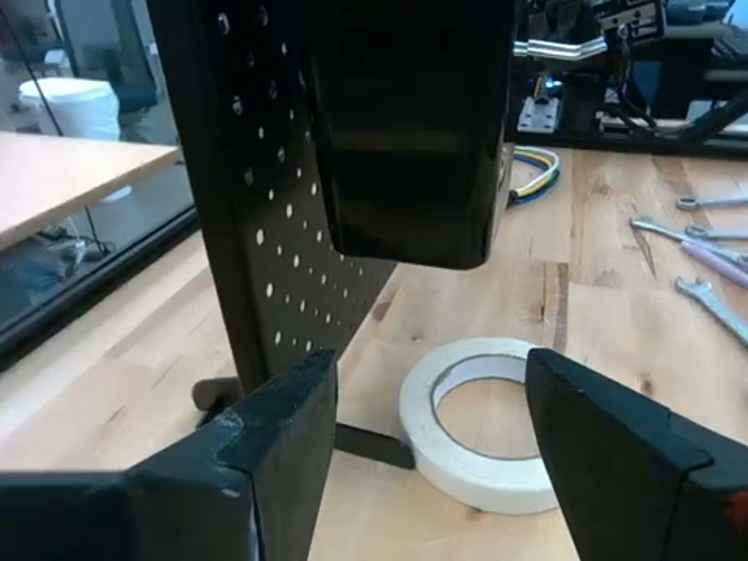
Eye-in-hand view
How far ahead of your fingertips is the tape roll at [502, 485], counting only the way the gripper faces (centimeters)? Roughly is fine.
10 centimeters
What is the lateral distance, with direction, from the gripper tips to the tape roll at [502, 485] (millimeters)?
Right 41 millimeters
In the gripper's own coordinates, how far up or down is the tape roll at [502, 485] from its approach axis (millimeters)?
Down 116 millimeters
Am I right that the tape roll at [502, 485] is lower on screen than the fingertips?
Yes
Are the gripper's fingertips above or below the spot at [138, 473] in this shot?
Above
